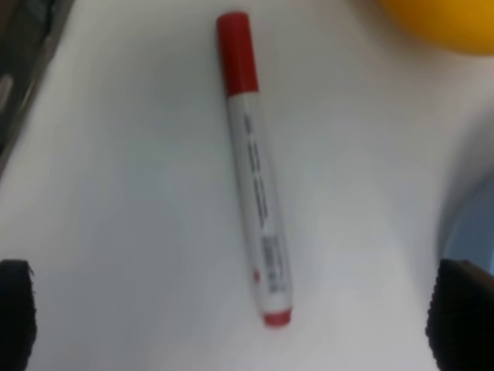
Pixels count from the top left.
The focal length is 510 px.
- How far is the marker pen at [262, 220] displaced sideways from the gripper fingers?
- right: 1.8 centimeters
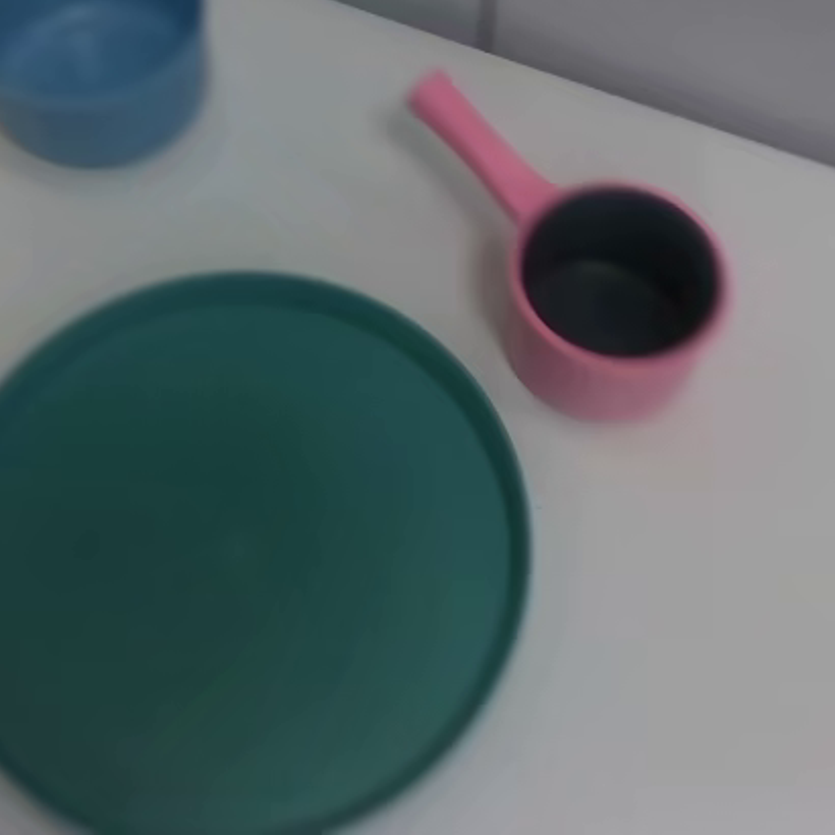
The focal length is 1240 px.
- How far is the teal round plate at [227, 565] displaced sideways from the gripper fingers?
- left: 5.7 centimeters
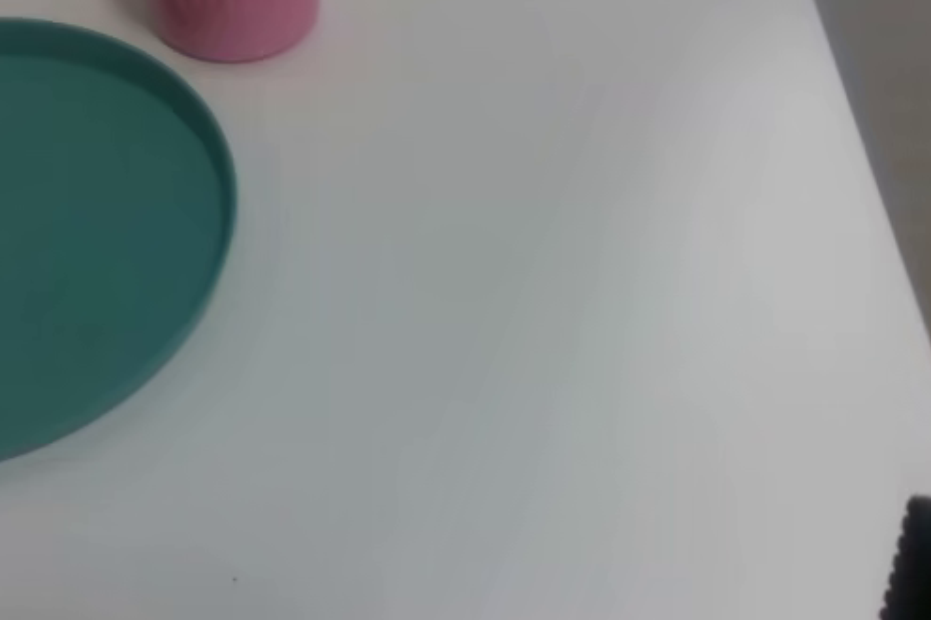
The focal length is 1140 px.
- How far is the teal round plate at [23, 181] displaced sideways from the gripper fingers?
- left: 16.0 centimeters
